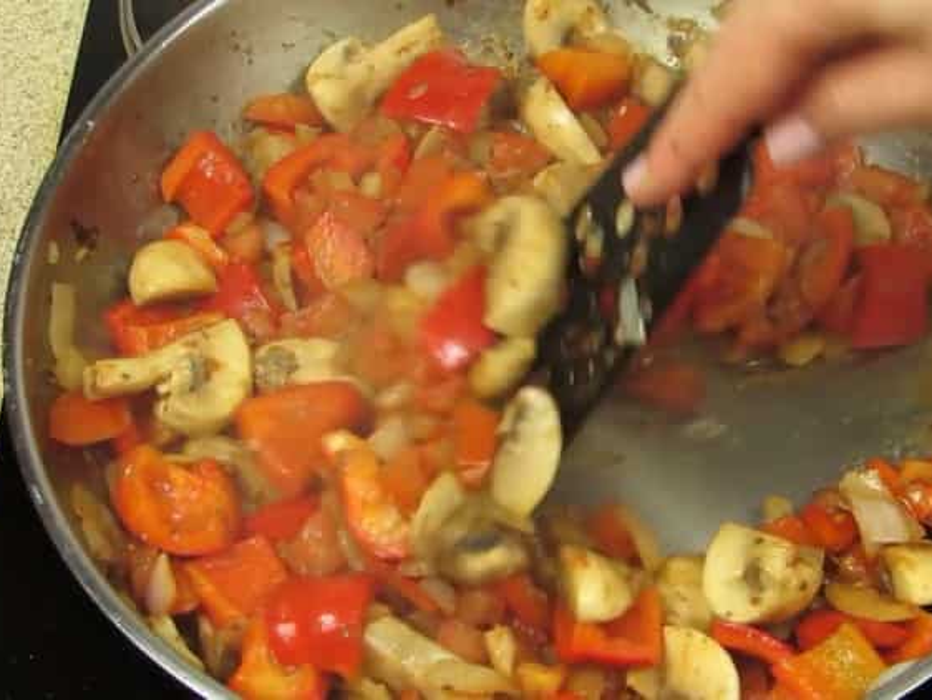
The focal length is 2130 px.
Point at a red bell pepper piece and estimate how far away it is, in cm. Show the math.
Pixel: (296, 430)
Edge pixels: (257, 461), (352, 385)
Span in pixels = sqrt((352 - 257)^2 + (461 - 385)^2) = 122 px
True span: about 3.2 cm
Distance = focal length * true span / span in pixels = 2130 * 3.2 / 122 = 55.9 cm
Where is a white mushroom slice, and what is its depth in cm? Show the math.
Pixel: (184, 379)
Edge pixels: (85, 387), (251, 372)
Span in pixels = sqrt((251 - 85)^2 + (387 - 372)^2) = 167 px
True span: about 4.4 cm
Distance = focal length * true span / span in pixels = 2130 * 4.4 / 167 = 56.1 cm
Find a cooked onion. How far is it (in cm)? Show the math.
Pixel: (878, 510)
Edge pixels: (846, 475), (906, 541)
Span in pixels = sqrt((906 - 846)^2 + (541 - 475)^2) = 89 px
True span: about 2.4 cm
Distance = focal length * true span / span in pixels = 2130 * 2.4 / 89 = 57.4 cm
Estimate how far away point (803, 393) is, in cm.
59.7
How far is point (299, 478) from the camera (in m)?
0.553
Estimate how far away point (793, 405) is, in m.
0.596
